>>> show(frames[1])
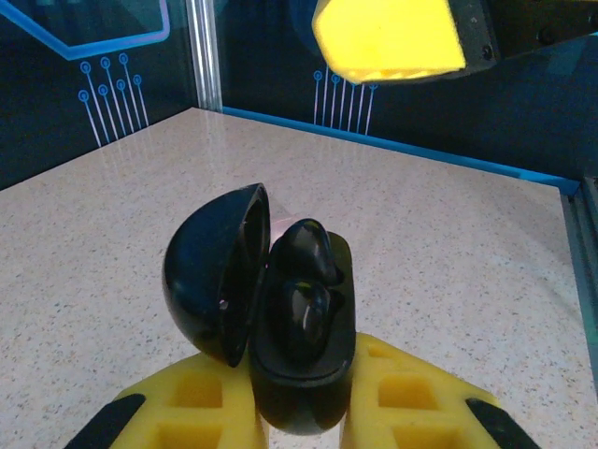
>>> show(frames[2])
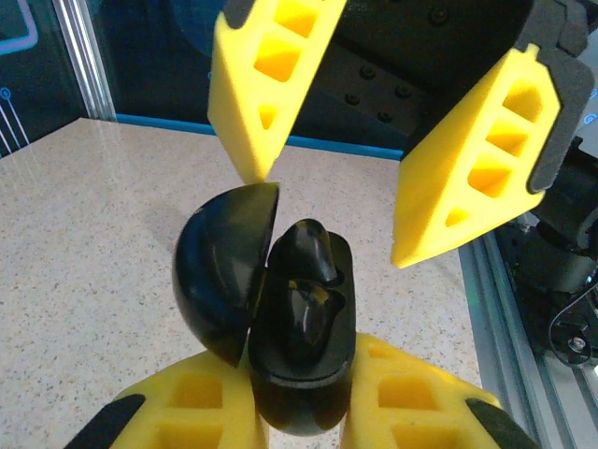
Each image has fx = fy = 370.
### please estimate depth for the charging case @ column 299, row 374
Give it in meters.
0.060 m.

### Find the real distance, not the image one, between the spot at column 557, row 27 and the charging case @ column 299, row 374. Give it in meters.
I get 0.110 m.

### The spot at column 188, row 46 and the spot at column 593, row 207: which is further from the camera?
I think the spot at column 188, row 46.

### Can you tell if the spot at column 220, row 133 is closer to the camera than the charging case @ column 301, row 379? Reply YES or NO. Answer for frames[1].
NO

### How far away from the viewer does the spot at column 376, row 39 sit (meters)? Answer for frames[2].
I'd say 0.132 m.

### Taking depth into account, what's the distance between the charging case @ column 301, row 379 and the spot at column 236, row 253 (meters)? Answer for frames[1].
Close to 0.026 m.

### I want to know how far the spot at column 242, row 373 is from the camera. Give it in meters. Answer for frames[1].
Estimated at 0.067 m.

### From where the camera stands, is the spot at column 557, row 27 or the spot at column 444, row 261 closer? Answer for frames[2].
The spot at column 557, row 27 is nearer the lens.

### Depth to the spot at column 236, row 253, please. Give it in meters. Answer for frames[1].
The depth is 0.070 m.

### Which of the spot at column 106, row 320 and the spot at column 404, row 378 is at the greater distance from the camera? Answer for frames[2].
My answer is the spot at column 106, row 320.

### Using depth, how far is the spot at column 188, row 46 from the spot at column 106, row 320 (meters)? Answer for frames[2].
They're about 0.522 m apart.

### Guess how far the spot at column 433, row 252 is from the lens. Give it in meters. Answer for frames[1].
Looks like 0.416 m.

